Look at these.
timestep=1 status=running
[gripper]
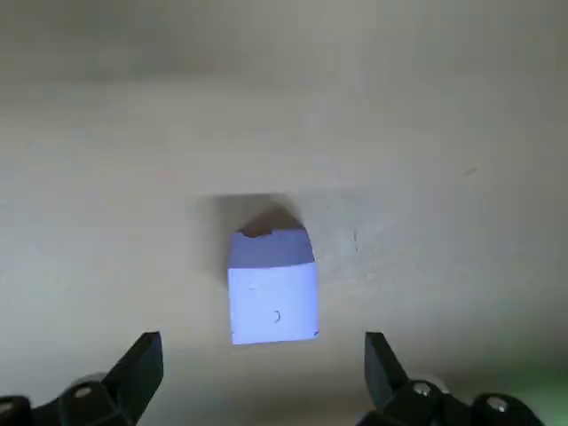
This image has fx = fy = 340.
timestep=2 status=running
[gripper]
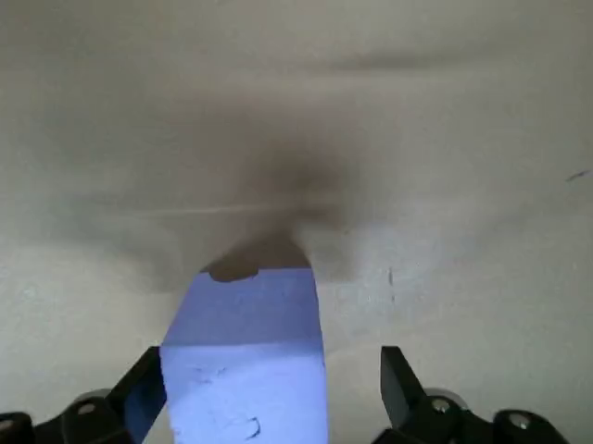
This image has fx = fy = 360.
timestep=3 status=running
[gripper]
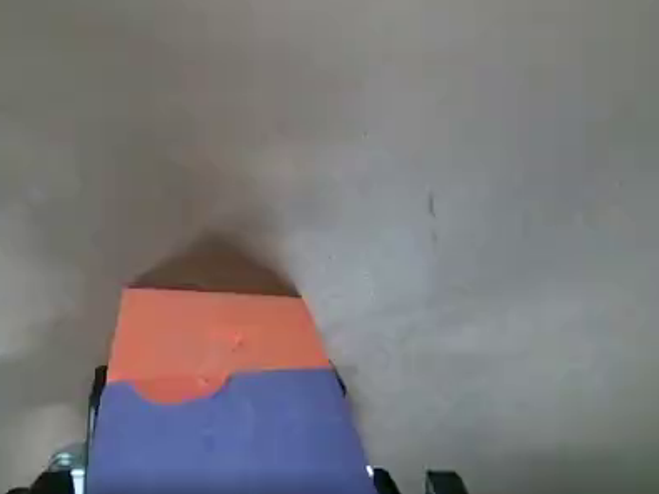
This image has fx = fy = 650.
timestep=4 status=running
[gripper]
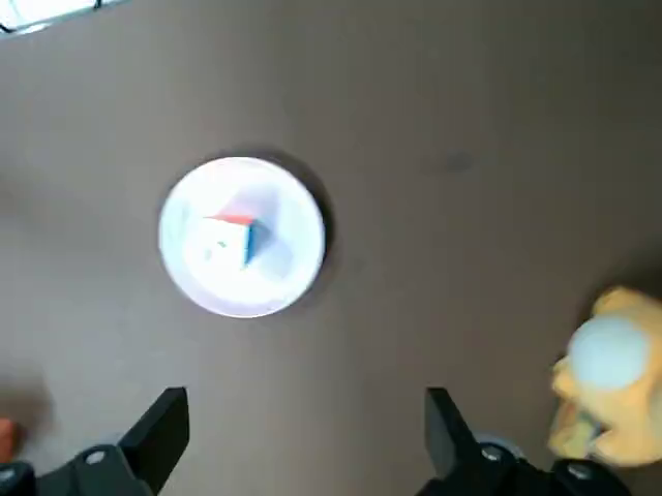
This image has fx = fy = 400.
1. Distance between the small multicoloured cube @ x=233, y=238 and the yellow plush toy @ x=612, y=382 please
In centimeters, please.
40.5 cm
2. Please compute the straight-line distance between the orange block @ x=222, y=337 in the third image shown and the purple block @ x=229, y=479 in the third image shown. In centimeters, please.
6.4 cm
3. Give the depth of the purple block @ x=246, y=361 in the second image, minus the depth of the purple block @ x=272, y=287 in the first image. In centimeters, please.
-9.7 cm
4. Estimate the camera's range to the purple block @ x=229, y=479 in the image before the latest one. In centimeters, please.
13.3 cm
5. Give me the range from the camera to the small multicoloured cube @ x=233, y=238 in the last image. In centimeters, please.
42.4 cm
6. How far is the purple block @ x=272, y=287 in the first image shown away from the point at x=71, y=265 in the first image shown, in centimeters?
16.8 cm
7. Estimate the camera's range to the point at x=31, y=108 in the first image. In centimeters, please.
22.9 cm
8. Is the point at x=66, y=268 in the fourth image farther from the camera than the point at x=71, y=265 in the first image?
yes
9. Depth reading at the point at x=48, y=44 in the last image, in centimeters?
43.6 cm
